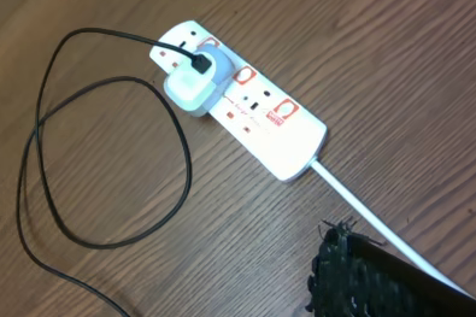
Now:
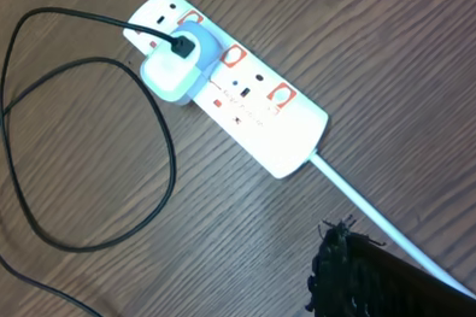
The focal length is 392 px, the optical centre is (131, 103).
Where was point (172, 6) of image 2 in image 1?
[193, 33]
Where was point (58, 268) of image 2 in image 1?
[80, 264]
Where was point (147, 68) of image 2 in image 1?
[169, 82]
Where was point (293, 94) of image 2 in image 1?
[296, 108]
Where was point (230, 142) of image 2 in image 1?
[241, 151]
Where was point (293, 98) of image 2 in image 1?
[296, 111]
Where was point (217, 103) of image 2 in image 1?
[230, 115]
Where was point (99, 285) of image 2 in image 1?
[118, 280]
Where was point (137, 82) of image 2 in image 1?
[160, 98]
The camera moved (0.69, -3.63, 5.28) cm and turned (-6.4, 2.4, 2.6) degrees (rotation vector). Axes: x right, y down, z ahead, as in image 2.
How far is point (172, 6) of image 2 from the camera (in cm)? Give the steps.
Match in image 1: (193, 33)
Lens distortion: small
With the camera's turn undone = (193, 33) rotated by (6.4, -2.4, -2.6) degrees = (173, -15)
Disparity in y = -15 − 6 = -21 px
Pixels from centre = -15 − 103 = -118 px
Depth = (focal length × move down − pixels from centre × move ahead) / disparity = (392 × (-3.63) − (-118) × 5.28) / (-21) = (-1422.96 − (-623.04)) / (-21) = -799.92 / (-21) = 38.1 cm
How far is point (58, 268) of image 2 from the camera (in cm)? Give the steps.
Match in image 1: (80, 264)
Lens distortion: small
With the camera's turn undone = (80, 264) rotated by (6.4, -2.4, -2.6) degrees = (72, 218)
Disparity in y = 218 − 268 = -50 px
Pixels from centre = 218 − 103 = 115 px
Depth = (focal length × move down − pixels from centre × move ahead) / disparity = (392 × (-3.63) − 115 × 5.28) / (-50) = (-1422.96 − 607.2) / (-50) = -2030.16 / (-50) = 40.6 cm
